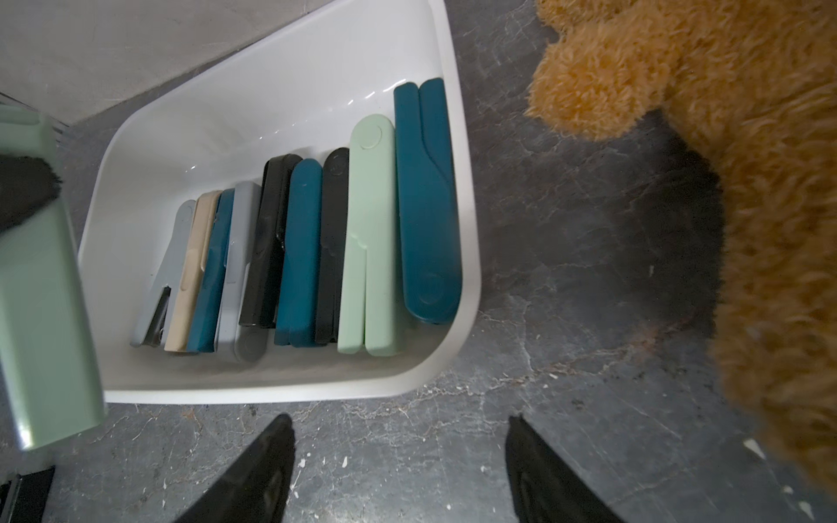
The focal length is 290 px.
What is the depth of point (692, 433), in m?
0.147
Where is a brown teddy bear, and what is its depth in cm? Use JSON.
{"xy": [733, 64], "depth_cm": 12.2}
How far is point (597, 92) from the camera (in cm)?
13.7
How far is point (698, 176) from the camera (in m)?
0.169
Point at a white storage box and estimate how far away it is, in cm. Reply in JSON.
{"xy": [283, 99], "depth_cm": 26.4}
